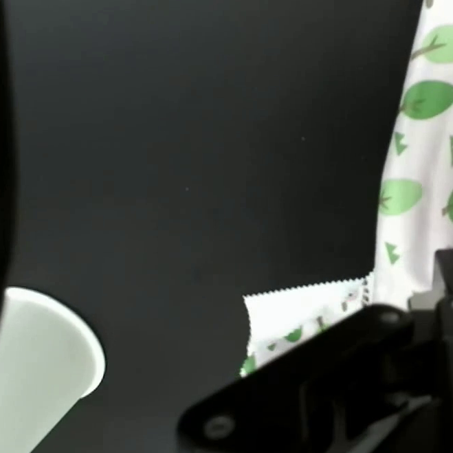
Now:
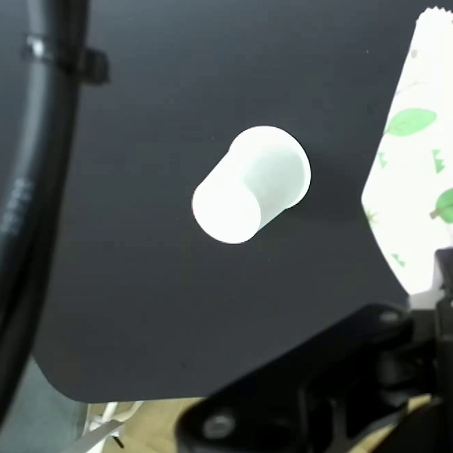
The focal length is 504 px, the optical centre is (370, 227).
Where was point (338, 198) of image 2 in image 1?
[155, 392]
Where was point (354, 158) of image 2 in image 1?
[177, 341]
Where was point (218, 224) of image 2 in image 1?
out of view
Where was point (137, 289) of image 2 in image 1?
out of view
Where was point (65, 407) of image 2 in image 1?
out of view
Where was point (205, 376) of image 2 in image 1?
out of view
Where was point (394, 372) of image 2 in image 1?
on the gripper
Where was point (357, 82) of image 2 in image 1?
[172, 233]
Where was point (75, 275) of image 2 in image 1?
out of view
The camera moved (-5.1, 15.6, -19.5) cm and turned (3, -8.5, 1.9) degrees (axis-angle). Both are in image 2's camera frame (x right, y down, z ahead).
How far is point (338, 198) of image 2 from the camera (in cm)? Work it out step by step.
Same point in image 1: (155, 392)
Lens distortion: small
With the camera's turn undone = (155, 392) rotated by (-3, 8.5, -1.9) degrees = (241, 418)
Shift in y = 418 - 198 = 220 px
Pixels from centre = 418 - 227 = 191 px
Depth = (focal length * move down - pixels from centre * move ahead) / shift = (504 * 15.6 - 191 * (-19.5)) / 220 = (7862.4 - (-3724.5)) / 220 = 11586.9 / 220 = 52.7 cm
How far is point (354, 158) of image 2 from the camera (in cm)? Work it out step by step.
Same point in image 1: (177, 341)
Lens distortion: small
With the camera's turn undone = (177, 341) rotated by (-3, 8.5, -1.9) degrees = (261, 368)
Shift in y = 368 - 158 = 210 px
Pixels from centre = 368 - 227 = 141 px
Depth = (focal length * move down - pixels from centre * move ahead) / shift = (504 * 15.6 - 141 * (-19.5)) / 210 = (7862.4 - (-2749.5)) / 210 = 10611.9 / 210 = 50.5 cm
